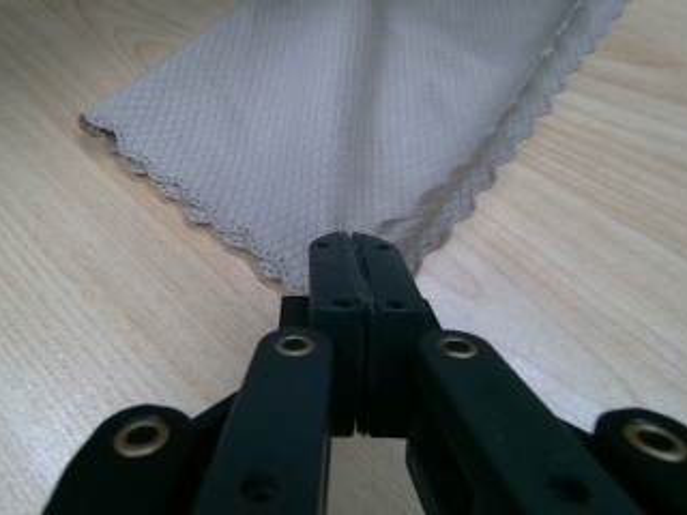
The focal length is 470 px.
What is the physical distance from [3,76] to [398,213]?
0.508ft

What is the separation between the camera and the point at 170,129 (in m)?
0.148

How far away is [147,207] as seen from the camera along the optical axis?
135mm

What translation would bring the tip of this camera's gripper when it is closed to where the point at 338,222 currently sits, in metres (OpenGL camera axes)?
(-0.002, 0.015, -0.006)

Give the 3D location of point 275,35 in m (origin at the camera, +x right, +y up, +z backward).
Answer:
(-0.026, 0.084, -0.174)

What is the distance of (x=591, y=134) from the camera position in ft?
0.518

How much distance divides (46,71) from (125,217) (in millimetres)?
80

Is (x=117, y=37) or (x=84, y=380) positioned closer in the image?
(x=84, y=380)

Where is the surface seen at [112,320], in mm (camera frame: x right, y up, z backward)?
(-60, -16, -117)

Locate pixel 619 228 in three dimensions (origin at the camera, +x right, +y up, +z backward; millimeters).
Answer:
(79, 8, -139)

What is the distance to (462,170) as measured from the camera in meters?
0.148

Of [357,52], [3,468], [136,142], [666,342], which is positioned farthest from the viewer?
[357,52]

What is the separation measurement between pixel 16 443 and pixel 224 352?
0.050 m

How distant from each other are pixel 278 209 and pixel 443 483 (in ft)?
0.258

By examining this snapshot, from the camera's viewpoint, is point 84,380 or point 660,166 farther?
point 660,166

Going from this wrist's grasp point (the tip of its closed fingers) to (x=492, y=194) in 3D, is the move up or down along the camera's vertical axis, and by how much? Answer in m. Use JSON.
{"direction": "up", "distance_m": 0.025}

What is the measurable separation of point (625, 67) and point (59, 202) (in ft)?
0.657

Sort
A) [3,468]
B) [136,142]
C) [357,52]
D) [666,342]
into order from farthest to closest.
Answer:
[357,52], [136,142], [666,342], [3,468]

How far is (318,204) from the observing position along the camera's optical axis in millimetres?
122

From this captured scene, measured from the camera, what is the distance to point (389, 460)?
104 millimetres

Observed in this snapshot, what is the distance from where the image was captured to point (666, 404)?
11.3cm

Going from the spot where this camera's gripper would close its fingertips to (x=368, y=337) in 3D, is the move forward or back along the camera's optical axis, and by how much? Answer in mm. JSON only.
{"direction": "back", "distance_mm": 33}

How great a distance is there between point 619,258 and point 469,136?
0.057 meters

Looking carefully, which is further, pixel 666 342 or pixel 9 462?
pixel 666 342

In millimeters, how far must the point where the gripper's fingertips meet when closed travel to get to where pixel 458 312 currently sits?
31

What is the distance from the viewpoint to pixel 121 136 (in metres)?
0.145

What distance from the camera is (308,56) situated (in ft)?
0.551
